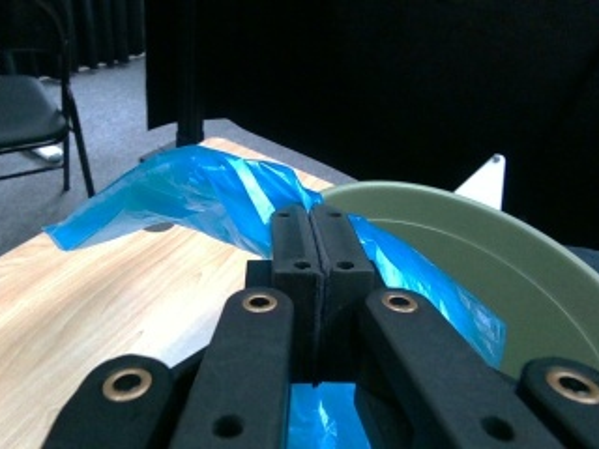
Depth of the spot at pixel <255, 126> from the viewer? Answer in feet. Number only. 5.4
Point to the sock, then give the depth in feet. No sock in this image.
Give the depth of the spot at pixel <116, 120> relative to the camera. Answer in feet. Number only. 6.3
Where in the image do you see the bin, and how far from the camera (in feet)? <525, 272>, 1.0 ft
